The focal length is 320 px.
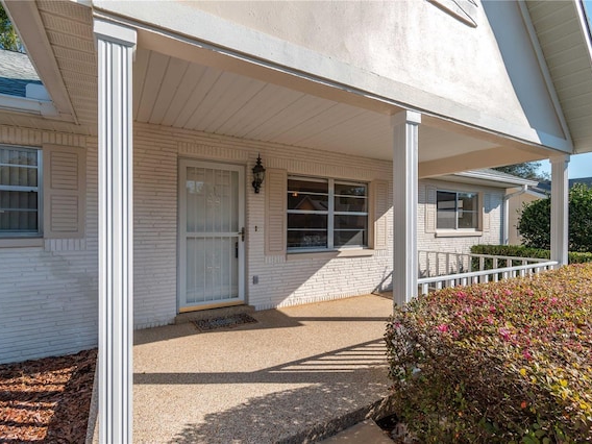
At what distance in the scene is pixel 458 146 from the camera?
567 centimetres

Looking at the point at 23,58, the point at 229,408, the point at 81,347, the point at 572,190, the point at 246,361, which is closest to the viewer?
the point at 229,408

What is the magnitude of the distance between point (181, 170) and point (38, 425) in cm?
330

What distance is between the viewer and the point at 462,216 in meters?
8.87

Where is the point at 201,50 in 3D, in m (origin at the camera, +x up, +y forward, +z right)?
(1.14, 2.14, -0.63)

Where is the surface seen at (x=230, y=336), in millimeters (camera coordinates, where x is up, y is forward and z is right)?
(-1482, 4194, -850)

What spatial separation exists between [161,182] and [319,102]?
249 cm

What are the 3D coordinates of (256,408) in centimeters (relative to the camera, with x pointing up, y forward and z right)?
(-150, 261, -32)

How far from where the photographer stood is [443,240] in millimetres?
8218

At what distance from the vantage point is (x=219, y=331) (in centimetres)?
433

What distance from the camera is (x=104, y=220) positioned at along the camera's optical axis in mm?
1815

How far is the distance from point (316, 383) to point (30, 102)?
4.10 metres

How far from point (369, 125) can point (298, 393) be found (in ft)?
11.3

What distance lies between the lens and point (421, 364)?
2.23 metres

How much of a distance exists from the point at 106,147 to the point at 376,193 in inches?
225

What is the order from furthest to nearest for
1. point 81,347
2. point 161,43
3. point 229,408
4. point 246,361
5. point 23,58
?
point 23,58
point 81,347
point 246,361
point 229,408
point 161,43

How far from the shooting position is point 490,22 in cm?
413

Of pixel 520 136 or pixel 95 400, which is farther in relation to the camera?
pixel 520 136

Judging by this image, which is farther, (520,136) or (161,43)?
(520,136)

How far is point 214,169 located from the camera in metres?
5.12

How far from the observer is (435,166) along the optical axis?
6.85 metres

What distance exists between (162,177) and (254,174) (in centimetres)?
142

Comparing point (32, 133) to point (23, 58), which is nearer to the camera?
point (32, 133)
